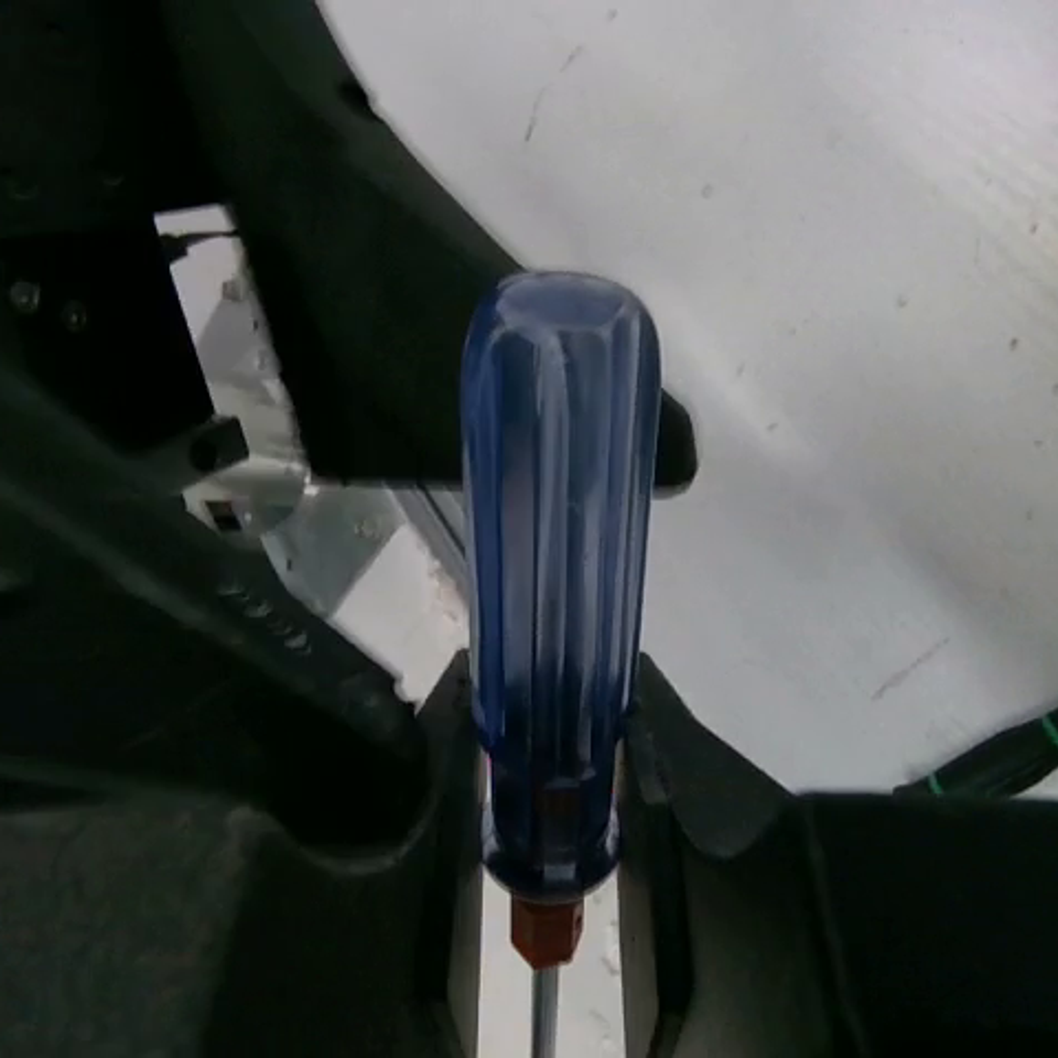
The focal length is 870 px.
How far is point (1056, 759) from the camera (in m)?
0.230
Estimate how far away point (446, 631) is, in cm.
37.5
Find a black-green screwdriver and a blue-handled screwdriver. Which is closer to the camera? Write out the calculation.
Black-green screwdriver: at (1030, 750), depth ~ 23.3 cm
Blue-handled screwdriver: at (560, 373), depth ~ 8.8 cm
Compare the depths: 8.8 < 23.3
Answer: blue-handled screwdriver
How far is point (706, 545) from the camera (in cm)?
30.7
